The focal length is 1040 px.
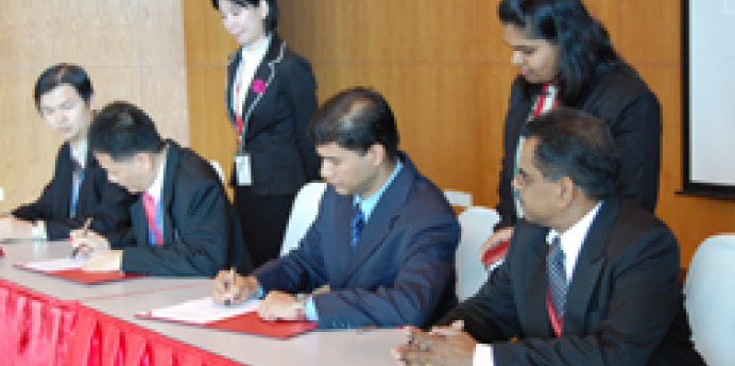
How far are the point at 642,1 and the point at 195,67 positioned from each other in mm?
2871

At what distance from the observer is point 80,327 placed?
2.59m

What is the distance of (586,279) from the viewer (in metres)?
2.11

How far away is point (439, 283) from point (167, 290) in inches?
31.4

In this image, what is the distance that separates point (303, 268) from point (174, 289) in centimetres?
36

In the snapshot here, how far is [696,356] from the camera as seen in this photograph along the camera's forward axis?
2169mm

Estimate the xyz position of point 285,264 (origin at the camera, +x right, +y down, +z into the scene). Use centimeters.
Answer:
(-23, 23, 289)

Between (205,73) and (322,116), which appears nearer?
(322,116)

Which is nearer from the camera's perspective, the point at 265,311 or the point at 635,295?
the point at 635,295

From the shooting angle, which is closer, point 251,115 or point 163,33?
point 251,115

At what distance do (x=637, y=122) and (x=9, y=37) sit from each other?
4.42 m

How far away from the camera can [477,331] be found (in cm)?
236

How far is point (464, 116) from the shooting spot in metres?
6.07

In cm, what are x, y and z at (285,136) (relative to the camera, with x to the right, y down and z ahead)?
(-31, -18, 393)

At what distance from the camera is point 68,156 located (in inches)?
155

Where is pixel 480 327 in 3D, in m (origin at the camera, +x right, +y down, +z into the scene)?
(0.26, 0.33, 2.37)

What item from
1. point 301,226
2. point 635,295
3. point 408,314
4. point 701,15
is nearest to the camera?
point 635,295

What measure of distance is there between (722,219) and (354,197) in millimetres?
2394

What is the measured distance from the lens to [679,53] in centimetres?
469

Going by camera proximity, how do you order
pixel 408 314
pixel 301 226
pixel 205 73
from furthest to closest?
pixel 205 73 > pixel 301 226 > pixel 408 314

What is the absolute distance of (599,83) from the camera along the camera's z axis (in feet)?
8.95

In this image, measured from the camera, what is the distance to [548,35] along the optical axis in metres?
2.68

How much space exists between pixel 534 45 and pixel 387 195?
55 centimetres
